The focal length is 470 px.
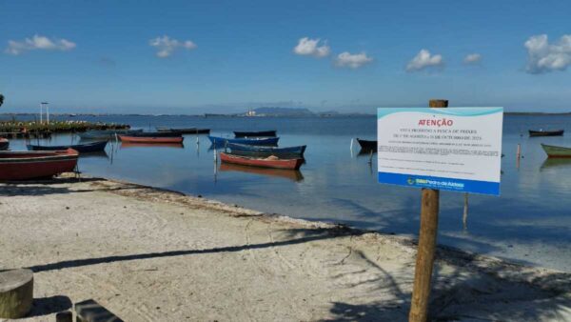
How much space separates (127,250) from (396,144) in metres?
6.86

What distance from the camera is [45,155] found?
72.1 feet

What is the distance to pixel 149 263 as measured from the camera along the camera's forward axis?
28.8ft

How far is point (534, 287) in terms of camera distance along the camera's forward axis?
27.9 ft

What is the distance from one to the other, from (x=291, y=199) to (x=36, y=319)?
1567 centimetres

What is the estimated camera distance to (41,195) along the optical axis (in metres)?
16.4

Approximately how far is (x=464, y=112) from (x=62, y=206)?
43.9ft

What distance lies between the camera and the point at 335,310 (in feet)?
22.4

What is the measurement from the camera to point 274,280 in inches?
317

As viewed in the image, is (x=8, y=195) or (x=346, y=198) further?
(x=346, y=198)

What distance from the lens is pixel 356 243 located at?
35.4ft

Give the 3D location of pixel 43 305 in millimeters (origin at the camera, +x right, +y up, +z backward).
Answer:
(-3329, -1982, -6453)

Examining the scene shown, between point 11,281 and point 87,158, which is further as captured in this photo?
point 87,158

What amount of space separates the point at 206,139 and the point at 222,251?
71238 mm

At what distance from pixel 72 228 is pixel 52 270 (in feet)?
11.8

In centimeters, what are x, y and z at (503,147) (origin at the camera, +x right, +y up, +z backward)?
(2723, 172, -5853)

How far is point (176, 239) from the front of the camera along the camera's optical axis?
1062 cm

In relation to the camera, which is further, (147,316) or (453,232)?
(453,232)

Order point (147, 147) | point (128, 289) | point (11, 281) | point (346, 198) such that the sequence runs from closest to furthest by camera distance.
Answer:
point (11, 281) < point (128, 289) < point (346, 198) < point (147, 147)

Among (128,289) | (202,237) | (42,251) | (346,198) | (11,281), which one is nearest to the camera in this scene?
(11,281)

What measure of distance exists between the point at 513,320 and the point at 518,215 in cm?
1271

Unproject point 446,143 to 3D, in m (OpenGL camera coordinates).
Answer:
(1.47, 0.16, -4.28)

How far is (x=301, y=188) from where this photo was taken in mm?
25156
